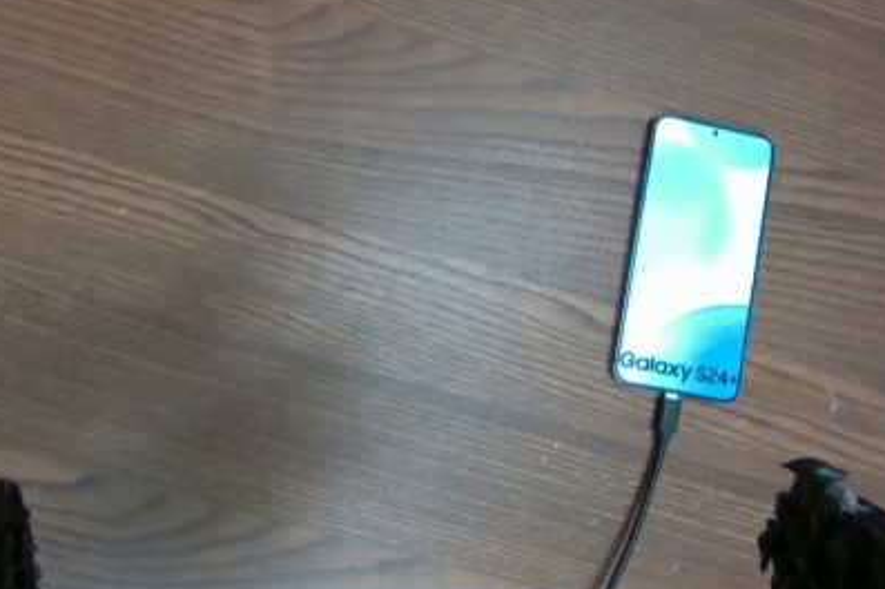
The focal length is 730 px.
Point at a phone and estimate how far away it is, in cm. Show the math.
Position in the image: (687, 295)
Edges: (673, 390), (717, 126)
Size in the image = √((717 - 673)² + (390 - 126)²) = 268 px
Actual size ≈ 15.5 cm
Distance from the camera = focal length × actual size / size in the image = 730 × 15.5 / 268 = 42.2 cm
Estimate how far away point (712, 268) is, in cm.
41.4
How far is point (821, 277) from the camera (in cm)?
43.0
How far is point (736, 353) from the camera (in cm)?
41.3
